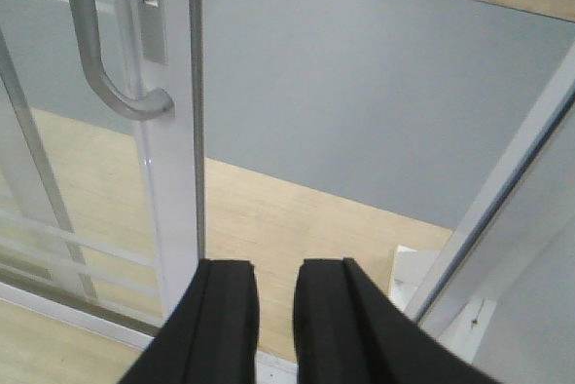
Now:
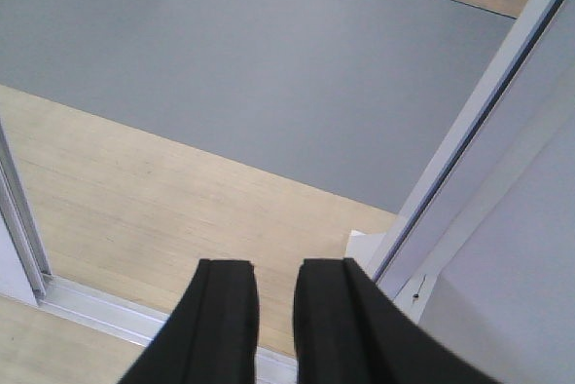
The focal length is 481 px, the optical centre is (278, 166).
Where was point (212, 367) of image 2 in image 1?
on the gripper
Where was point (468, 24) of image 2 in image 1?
[512, 28]
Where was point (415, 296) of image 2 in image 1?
[474, 321]
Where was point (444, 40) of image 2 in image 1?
[487, 46]
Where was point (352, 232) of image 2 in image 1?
[399, 248]
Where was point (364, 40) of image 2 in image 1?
[403, 50]
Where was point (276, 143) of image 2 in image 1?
[317, 158]
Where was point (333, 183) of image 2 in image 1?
[377, 198]
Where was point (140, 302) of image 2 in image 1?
hidden
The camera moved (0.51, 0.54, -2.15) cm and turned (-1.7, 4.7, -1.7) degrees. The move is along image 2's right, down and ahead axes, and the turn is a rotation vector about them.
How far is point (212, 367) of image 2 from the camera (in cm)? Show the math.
In image 1: it moves with the camera, so can't triangulate
Depth ≈ 8.1 cm
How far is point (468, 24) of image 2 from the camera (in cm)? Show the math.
In image 1: (512, 28)
Lens distortion: small
Corrected for the turn = (512, 28) rotated by (1.7, -4.7, 1.7) degrees = (471, 24)
Parallax in x = 471 - 468 = 3 px, too small to triangulate
Depth ≈ 235.6 cm
